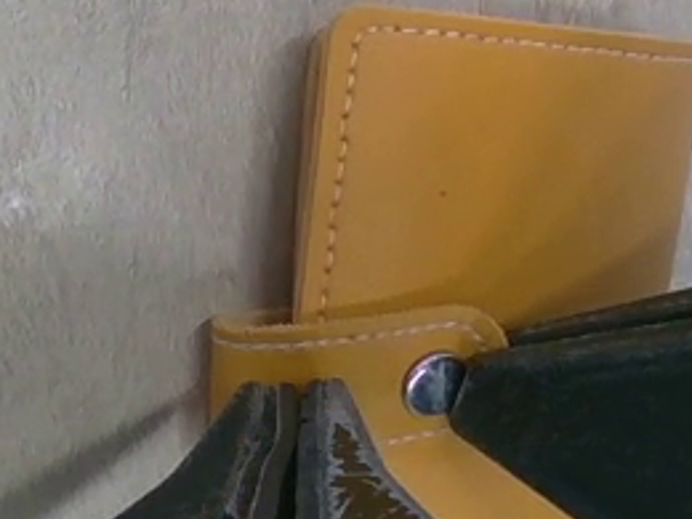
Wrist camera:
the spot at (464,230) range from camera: 16 cm
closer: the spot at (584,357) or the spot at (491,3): the spot at (584,357)
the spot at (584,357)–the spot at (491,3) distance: 6 cm
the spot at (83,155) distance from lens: 14 cm
